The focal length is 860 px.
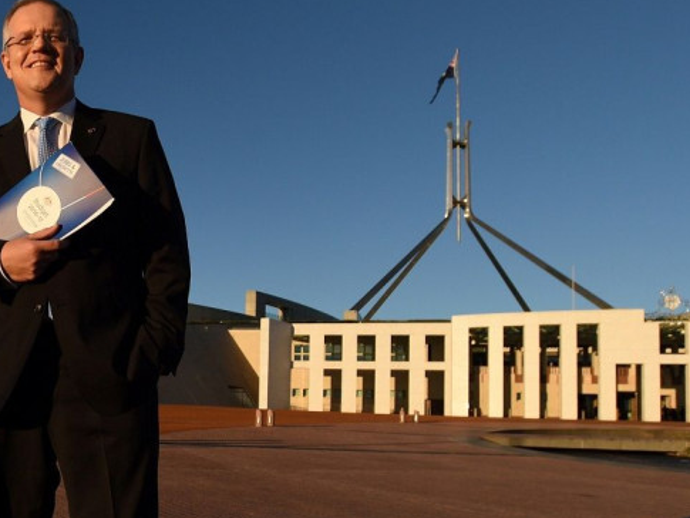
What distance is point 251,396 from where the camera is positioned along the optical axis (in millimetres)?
47821

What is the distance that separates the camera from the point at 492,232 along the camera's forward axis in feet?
166

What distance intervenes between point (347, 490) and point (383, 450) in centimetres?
705

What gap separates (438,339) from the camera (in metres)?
51.1

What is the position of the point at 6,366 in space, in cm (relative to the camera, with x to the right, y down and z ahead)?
(-86, 27, 218)

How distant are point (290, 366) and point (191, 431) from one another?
954 inches

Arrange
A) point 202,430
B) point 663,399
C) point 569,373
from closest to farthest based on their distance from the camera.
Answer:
point 202,430 < point 569,373 < point 663,399

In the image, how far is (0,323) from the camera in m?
2.24

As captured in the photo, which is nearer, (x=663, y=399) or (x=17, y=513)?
(x=17, y=513)

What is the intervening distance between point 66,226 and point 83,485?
0.68 metres

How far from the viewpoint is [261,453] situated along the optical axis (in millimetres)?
14321

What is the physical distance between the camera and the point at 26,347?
7.12 feet

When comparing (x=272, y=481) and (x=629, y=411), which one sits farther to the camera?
(x=629, y=411)

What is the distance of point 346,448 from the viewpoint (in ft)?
53.5

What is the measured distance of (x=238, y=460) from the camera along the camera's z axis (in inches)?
496

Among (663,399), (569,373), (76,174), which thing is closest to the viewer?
(76,174)

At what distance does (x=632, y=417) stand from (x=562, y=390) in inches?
399

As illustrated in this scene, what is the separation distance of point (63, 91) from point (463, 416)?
3897cm

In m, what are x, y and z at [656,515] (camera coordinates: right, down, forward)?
(2.80, 2.31, 7.82)

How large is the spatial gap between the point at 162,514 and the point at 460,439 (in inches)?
579

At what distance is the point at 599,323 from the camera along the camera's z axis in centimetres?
3823

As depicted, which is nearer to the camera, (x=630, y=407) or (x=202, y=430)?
(x=202, y=430)

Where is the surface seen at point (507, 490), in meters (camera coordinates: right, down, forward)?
(1.82, 2.60, 9.75)
